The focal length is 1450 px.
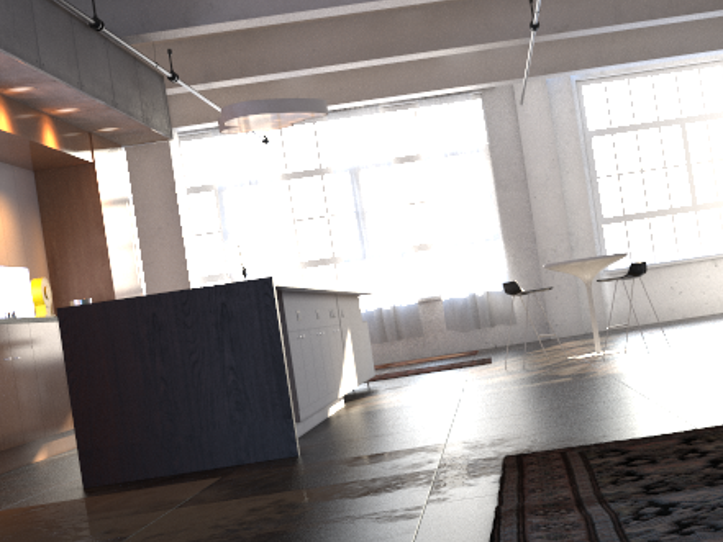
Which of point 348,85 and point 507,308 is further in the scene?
point 507,308

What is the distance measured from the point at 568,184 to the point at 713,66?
2.87 metres

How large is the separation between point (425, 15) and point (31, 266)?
5.29 m

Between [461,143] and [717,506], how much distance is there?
17.9 meters

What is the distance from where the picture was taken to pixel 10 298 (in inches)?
511

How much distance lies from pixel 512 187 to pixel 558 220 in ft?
2.77

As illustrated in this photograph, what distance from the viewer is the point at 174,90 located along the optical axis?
1634 cm

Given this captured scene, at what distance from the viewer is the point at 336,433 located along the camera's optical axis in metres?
8.97

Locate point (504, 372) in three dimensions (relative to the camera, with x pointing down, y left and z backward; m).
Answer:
(0.94, -1.31, -13.32)

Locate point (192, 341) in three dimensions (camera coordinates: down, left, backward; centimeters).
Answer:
(37, 88, -783)

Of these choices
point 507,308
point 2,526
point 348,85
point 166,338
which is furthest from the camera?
point 507,308

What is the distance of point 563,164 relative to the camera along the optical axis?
2131 cm

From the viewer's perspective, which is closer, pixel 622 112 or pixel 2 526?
pixel 2 526

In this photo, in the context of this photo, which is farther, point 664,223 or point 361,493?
point 664,223

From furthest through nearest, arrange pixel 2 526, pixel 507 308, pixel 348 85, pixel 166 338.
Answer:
pixel 507 308, pixel 348 85, pixel 166 338, pixel 2 526

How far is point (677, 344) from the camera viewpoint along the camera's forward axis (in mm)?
13514

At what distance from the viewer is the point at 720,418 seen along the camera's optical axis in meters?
6.22

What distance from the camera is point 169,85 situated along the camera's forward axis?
1615 cm

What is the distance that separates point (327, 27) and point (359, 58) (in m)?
0.49

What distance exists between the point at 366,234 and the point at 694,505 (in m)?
17.8

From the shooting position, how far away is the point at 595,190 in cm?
2154

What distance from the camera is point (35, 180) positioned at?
534 inches

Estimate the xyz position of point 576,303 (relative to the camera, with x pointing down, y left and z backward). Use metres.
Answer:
(0.48, -3.15, -21.12)
